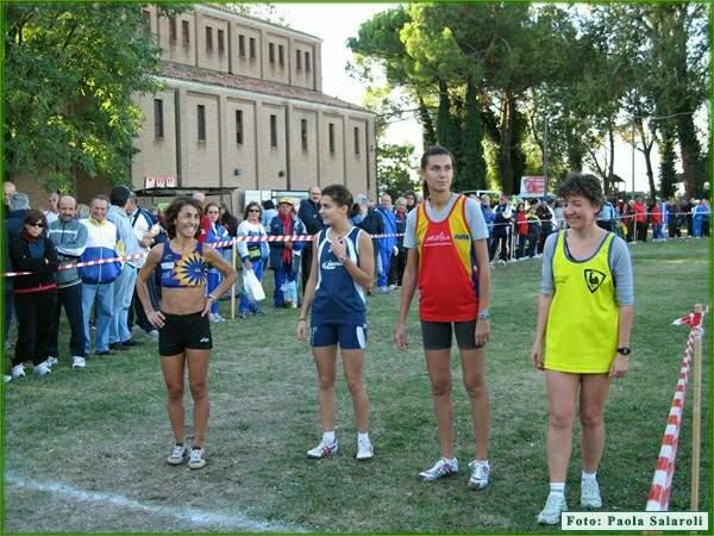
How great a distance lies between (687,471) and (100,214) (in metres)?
7.65

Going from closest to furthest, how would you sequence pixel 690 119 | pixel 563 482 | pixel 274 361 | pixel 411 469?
pixel 563 482, pixel 411 469, pixel 274 361, pixel 690 119

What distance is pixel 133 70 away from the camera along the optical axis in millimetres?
27672

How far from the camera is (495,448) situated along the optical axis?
6.62 m

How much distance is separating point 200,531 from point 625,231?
3019 centimetres

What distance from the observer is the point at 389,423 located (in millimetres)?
7445

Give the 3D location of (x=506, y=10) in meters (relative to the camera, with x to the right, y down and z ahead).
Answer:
(9.83, -16.96, 59.88)

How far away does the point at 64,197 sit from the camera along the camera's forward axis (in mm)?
10547

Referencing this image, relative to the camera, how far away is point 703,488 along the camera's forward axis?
18.3 feet

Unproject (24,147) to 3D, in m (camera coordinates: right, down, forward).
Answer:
(-8.83, -3.21, 24.16)

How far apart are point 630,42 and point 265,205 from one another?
3228 centimetres

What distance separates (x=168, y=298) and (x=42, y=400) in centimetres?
299

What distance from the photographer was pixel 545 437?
686cm

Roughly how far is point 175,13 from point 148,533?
25817mm

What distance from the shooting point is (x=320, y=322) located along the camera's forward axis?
6.45 meters

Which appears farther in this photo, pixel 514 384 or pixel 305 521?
pixel 514 384

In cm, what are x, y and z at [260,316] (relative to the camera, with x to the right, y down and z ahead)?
(-157, 78, 1475)

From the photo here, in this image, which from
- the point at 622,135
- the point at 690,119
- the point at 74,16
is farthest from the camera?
the point at 622,135

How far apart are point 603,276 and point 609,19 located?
4926cm

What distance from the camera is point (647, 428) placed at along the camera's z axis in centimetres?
707

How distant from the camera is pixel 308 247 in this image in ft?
51.4

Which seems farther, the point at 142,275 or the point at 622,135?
the point at 622,135

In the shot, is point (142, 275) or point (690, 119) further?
point (690, 119)
